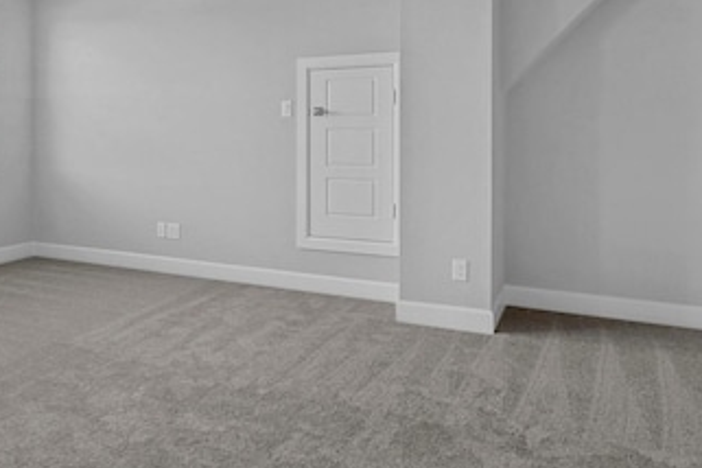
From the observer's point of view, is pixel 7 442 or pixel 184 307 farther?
pixel 184 307

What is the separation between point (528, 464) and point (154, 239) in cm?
379

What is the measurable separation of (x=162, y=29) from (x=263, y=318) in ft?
8.81

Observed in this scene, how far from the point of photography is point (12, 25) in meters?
5.53

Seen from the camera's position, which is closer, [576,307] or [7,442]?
[7,442]

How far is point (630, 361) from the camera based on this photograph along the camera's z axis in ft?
13.2

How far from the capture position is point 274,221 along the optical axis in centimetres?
525

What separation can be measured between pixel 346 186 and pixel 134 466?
2.92 m

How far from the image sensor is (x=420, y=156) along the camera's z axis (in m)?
4.38

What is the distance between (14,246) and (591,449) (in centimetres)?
502

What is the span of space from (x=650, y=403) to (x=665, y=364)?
626 mm

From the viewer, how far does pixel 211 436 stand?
277cm

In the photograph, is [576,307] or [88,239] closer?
[576,307]

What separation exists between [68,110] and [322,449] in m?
4.42

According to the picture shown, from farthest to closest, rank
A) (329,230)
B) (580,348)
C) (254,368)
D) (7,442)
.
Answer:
(329,230) > (580,348) > (254,368) > (7,442)

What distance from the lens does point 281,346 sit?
393 cm

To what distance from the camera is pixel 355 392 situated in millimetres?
3349

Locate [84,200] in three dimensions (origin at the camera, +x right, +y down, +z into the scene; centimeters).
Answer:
(-249, -30, 583)

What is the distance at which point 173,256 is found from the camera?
5607mm

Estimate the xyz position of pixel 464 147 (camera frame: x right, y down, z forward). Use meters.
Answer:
(0.68, -0.55, 4.28)

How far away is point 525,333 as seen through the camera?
14.5 feet

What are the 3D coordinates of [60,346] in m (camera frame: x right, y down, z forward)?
(-1.67, 0.66, 3.65)

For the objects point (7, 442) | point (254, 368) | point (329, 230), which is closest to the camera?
point (7, 442)
